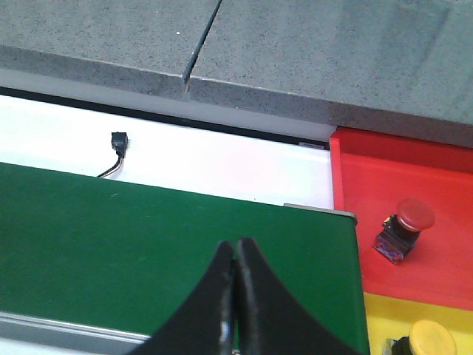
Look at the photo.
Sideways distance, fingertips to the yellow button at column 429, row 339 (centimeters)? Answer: 15.5 centimeters to the right
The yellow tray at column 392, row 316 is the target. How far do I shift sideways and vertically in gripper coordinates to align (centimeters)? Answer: 15.9 centimeters to the right and 20.5 centimeters down
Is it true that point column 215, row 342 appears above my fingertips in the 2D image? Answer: no
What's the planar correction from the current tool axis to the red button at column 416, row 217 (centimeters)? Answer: 18.4 centimeters to the right and 11.0 centimeters down
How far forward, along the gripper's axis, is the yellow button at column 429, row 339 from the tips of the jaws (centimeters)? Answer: 13.4 centimeters
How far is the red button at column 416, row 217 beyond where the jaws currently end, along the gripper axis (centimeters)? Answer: 24.3 centimeters
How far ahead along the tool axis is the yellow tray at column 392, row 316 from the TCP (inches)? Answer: 8.1 inches
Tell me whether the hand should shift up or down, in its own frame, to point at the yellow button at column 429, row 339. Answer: down
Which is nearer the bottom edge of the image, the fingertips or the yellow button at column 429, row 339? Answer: the yellow button at column 429, row 339
